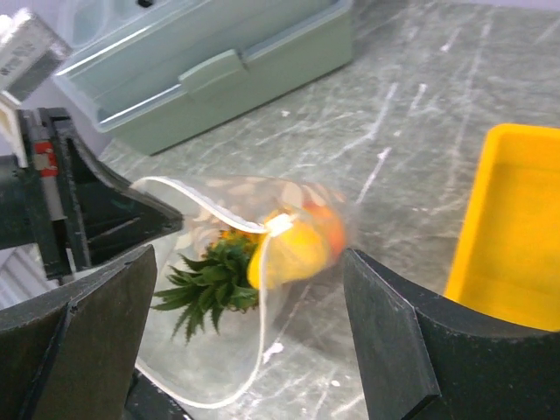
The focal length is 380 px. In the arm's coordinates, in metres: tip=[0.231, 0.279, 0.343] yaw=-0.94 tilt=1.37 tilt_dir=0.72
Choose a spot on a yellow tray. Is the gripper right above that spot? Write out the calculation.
Yellow tray: at (534, 277)
Going straight down, the gripper lands at: (375, 352)
Error right in the image ≈ 0.171 m
Error up in the image ≈ 0.066 m
Image right, in the arm's axes = (cos(yaw), sin(yaw)) = (cos(-0.94), sin(-0.94)) = (0.590, -0.808)
Image up, in the arm's axes = (-sin(yaw), cos(yaw)) = (0.808, 0.590)
Move = error right * image right + error up * image up = 0.171 * (0.590, -0.808) + 0.066 * (0.808, 0.590) = (0.154, -0.099) m
New position = tip + move = (0.231, 0.279) + (0.154, -0.099) = (0.385, 0.180) m
Length of the move = sqrt(0.154^2 + (-0.099)^2) = 0.183 m
Lined up (within 0.02 m)? 0.183 >= 0.02, so no
